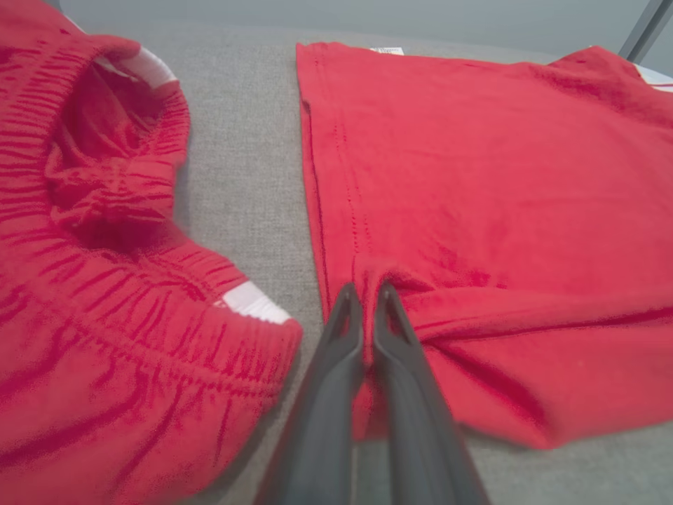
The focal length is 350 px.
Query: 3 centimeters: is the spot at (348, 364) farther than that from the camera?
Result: Yes
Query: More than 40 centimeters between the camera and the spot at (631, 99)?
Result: No
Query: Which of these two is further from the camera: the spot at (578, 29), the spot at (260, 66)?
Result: The more distant is the spot at (578, 29).
